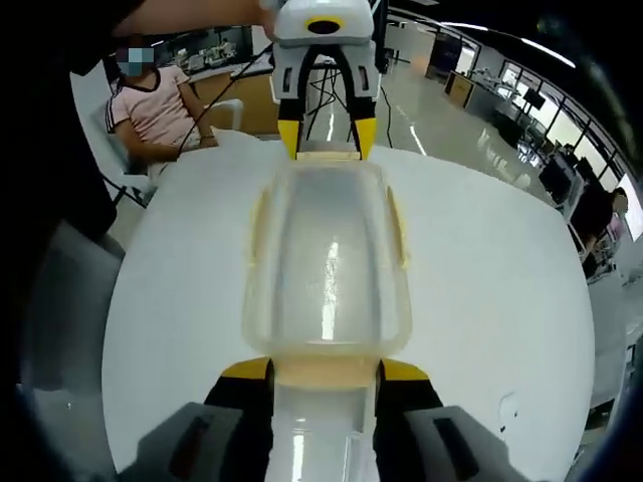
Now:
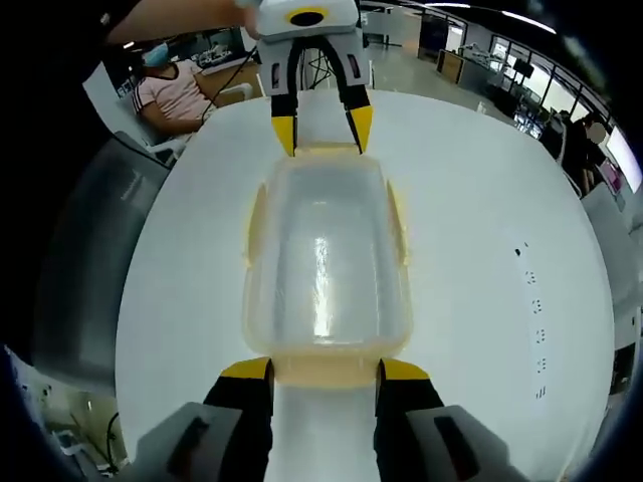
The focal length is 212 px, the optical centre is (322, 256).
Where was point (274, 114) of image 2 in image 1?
moved
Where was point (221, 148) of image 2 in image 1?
[171, 256]
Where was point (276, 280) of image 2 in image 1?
moved
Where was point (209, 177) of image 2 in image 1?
[158, 315]
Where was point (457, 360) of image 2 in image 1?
out of view
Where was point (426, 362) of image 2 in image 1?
out of view
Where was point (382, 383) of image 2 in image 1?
on the gripper
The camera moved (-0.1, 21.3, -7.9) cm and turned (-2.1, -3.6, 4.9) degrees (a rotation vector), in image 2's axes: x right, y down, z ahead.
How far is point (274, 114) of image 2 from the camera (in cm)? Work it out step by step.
Same point in image 1: it moved, so can't triangulate
Depth by eye ≈ 16.3 cm
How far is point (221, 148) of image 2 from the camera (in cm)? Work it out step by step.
Same point in image 1: (171, 256)
Lens distortion: too large to triangulate
Depth by eye ≈ 32.9 cm
